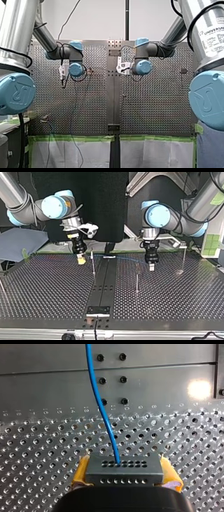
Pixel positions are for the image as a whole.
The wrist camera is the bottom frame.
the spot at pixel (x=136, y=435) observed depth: 0.318 m
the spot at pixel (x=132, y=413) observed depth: 0.312 m
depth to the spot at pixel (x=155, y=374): 0.299 m
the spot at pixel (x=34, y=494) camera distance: 0.346 m
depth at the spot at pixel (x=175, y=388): 0.302 m
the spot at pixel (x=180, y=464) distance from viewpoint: 0.325 m
